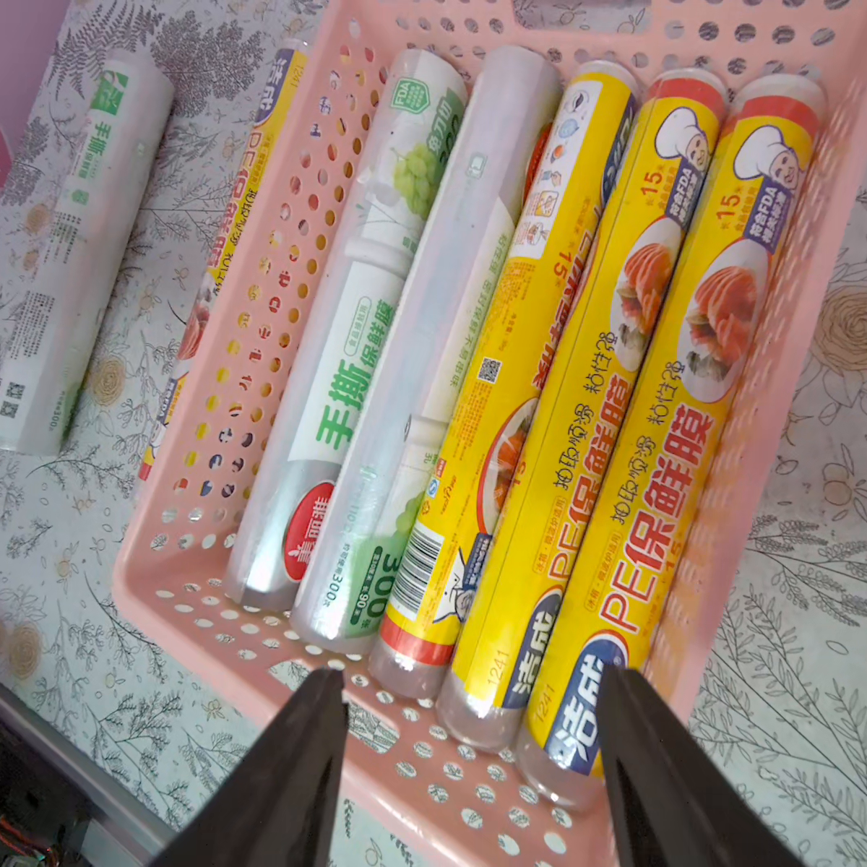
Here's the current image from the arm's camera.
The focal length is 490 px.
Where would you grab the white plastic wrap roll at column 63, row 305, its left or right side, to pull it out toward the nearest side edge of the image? left
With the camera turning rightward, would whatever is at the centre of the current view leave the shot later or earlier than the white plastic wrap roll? later
